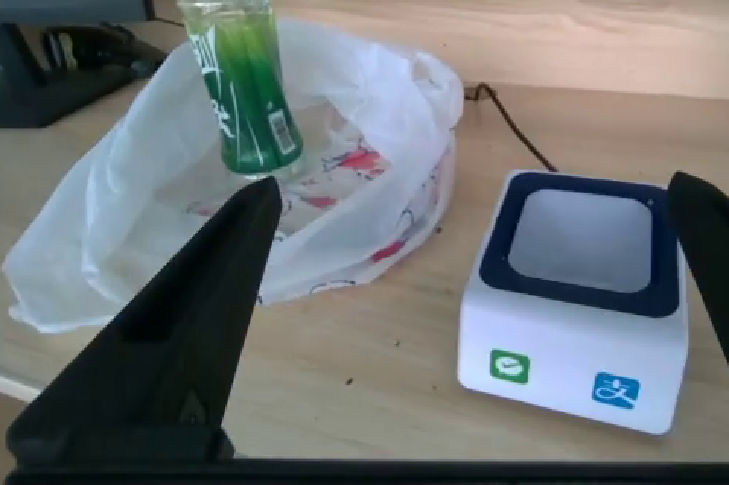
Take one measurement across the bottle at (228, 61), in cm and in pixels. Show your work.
Actual size ≈ 6.2 cm
Endpoints: (200, 69), (278, 47)
Size in pixels = sqrt((278 - 200)^2 + (69 - 47)^2) = 81 px
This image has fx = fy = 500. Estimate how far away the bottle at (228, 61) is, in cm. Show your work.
Distance = focal length * actual size / size in pixels = 500 * 6.2 / 81 = 38.3 cm
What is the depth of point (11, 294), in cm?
34.5
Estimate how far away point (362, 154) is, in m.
0.481
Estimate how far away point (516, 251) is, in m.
0.252
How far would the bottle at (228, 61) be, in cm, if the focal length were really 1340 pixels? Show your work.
Distance = focal length * actual size / size in pixels = 1340 * 6.2 / 81 = 102.6 cm
